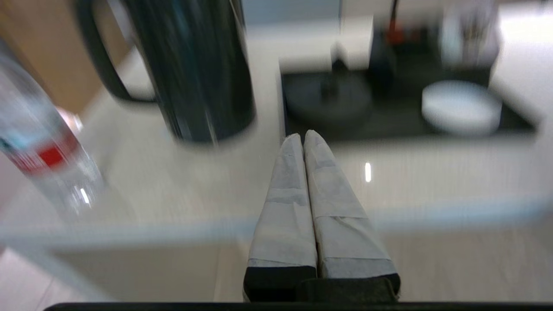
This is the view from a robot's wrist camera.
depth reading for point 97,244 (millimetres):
343
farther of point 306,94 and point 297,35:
point 297,35
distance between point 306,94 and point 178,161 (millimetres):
223
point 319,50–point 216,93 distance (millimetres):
344
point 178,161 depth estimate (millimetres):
387
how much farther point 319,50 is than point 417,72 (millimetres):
182
